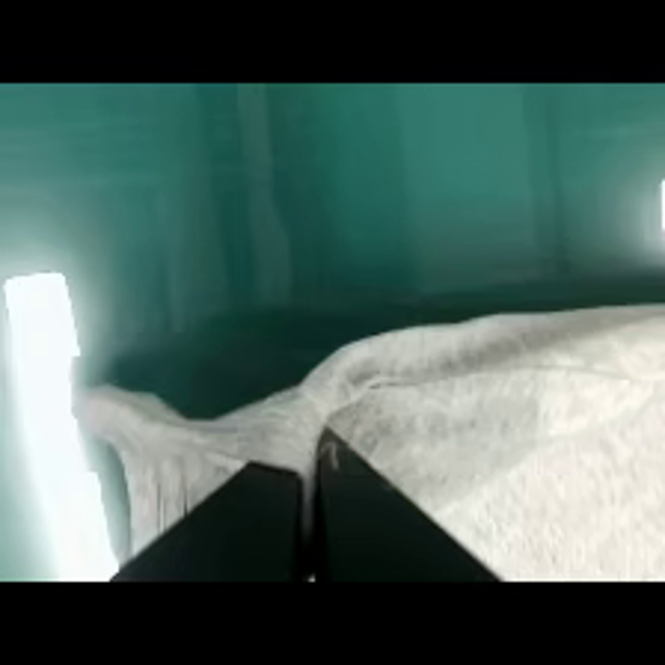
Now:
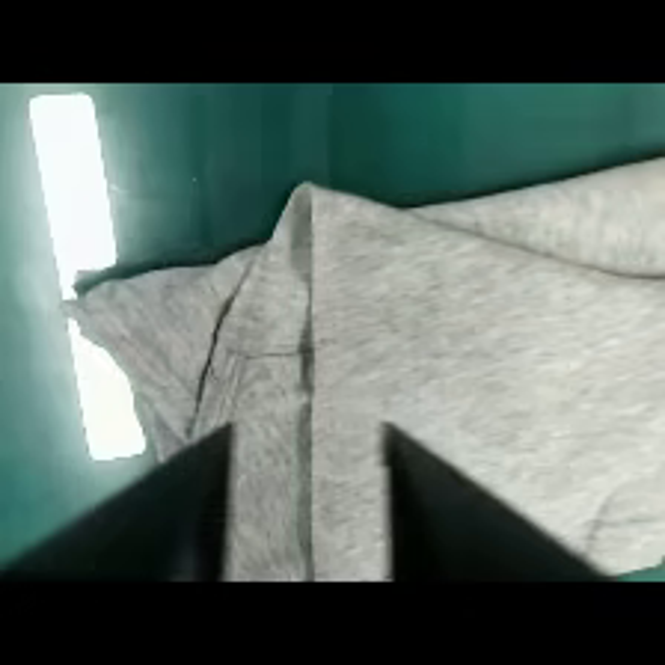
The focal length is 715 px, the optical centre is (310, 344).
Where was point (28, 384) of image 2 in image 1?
out of view
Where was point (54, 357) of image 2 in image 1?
out of view
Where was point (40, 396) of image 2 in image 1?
out of view
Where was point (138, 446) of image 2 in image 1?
out of view
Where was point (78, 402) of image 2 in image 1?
out of view
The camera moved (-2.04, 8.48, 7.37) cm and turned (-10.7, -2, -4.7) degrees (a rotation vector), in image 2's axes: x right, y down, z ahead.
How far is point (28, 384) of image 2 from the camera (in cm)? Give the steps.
In image 1: out of view, so can't triangulate
Estimated depth: about 26.0 cm
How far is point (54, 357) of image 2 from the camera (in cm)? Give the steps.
In image 1: out of view, so can't triangulate
Estimated depth: about 25.9 cm
